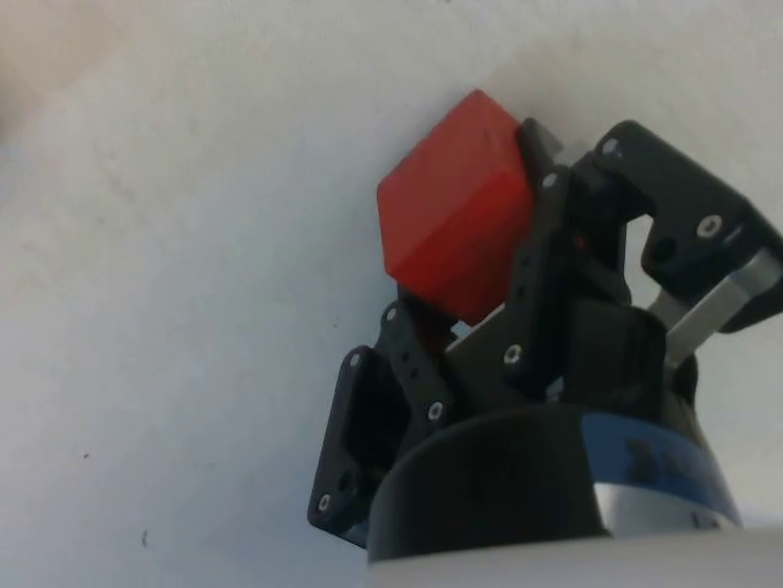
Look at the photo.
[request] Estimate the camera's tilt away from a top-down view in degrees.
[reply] roughly 41 deg
